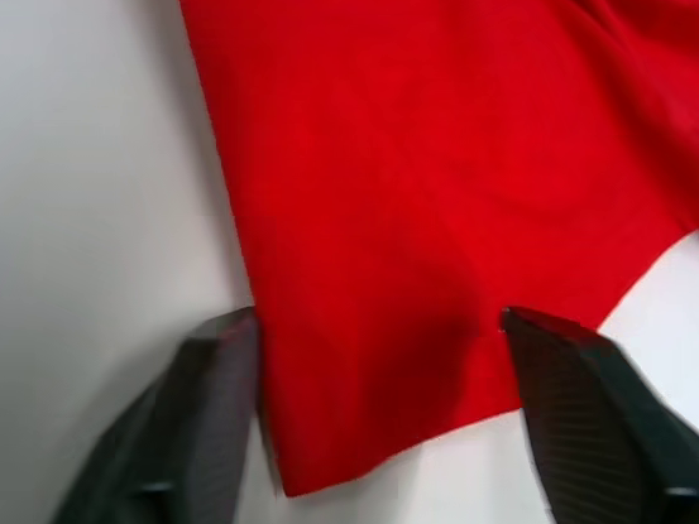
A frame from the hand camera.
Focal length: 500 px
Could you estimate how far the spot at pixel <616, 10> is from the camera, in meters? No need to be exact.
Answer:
0.20 m
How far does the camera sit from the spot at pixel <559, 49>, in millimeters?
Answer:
174 mm
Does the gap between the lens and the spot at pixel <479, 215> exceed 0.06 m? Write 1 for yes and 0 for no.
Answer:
1
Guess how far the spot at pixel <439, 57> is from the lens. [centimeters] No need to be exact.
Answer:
13 cm
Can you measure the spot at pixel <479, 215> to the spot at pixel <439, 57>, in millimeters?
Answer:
45 mm
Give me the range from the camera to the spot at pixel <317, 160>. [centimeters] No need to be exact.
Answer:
10 cm
